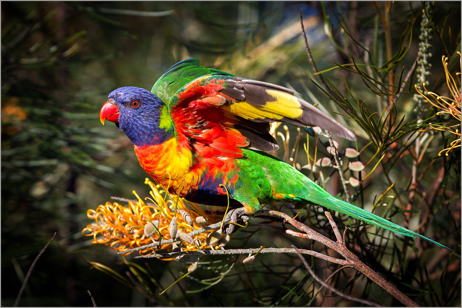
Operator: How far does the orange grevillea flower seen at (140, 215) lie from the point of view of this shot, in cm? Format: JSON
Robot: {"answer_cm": 25.5}
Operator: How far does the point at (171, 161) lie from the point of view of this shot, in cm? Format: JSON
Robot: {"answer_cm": 25.2}
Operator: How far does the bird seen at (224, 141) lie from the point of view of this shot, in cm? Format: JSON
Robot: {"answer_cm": 26.4}
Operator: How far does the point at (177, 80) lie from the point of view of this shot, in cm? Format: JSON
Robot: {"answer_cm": 27.1}
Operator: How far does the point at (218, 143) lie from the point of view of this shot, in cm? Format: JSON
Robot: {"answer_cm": 26.3}
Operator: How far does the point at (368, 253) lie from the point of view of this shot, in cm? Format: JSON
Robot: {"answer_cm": 25.6}
